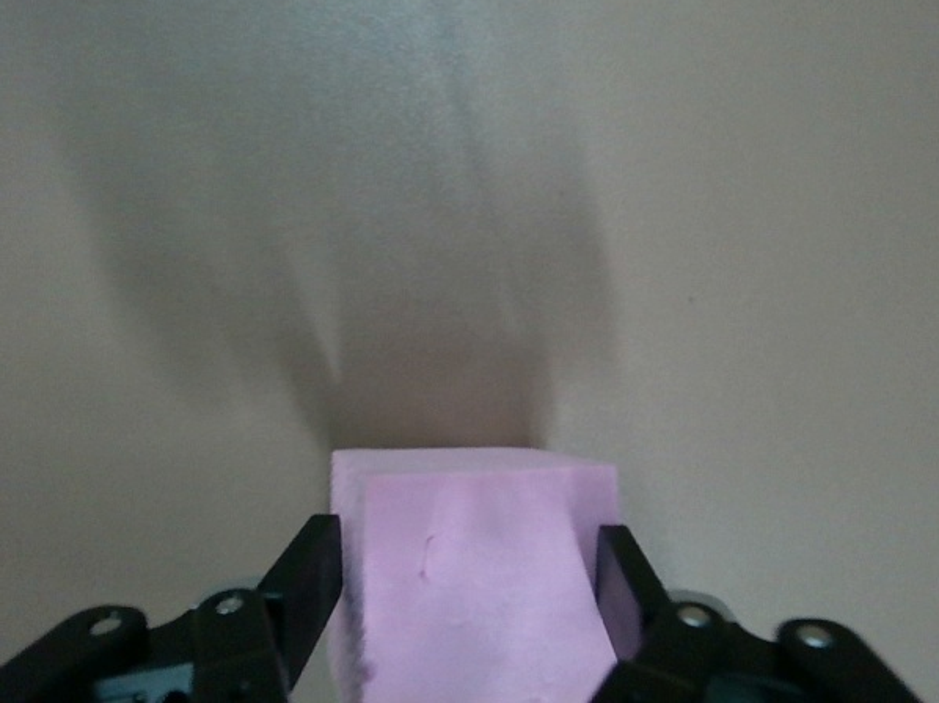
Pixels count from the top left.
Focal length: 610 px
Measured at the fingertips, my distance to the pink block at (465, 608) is 1.9 cm.
